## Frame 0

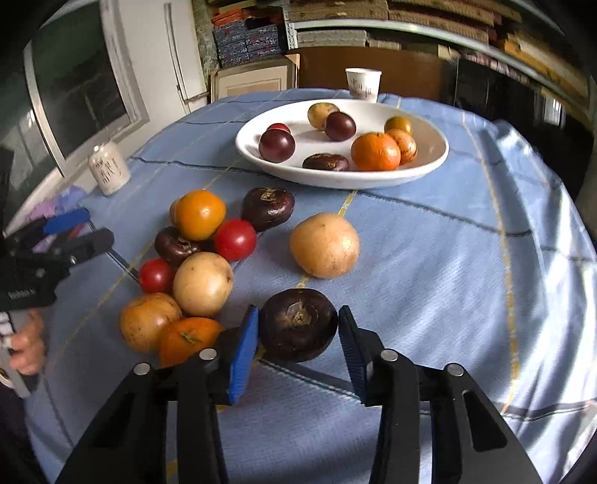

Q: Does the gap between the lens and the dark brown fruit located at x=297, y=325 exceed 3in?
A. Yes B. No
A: A
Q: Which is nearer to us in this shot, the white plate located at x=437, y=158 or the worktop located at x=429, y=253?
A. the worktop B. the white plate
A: A
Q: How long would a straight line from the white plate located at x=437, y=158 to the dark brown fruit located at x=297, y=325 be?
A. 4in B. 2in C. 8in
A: C
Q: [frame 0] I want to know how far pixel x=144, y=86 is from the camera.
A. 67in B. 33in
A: B
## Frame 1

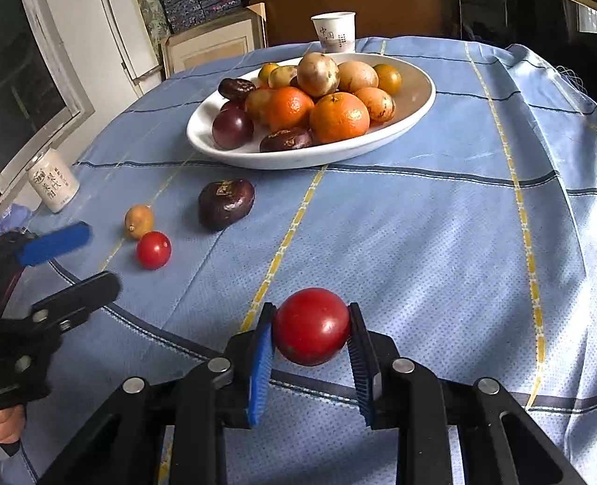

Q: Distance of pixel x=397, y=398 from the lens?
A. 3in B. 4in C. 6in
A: A
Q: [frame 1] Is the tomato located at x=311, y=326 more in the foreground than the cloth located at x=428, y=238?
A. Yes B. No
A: A
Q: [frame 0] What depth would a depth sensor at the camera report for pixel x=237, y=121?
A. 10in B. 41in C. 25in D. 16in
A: D
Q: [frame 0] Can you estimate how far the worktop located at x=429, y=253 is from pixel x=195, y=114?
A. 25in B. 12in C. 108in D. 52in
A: A
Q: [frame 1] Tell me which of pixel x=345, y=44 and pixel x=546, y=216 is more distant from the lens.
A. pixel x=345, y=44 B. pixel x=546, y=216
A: A
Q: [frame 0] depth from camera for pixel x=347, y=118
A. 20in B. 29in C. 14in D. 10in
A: D
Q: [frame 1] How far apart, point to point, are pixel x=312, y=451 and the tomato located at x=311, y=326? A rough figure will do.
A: 3in
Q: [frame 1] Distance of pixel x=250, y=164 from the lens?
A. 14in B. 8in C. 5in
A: B
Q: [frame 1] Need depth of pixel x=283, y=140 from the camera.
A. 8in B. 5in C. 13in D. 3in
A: A
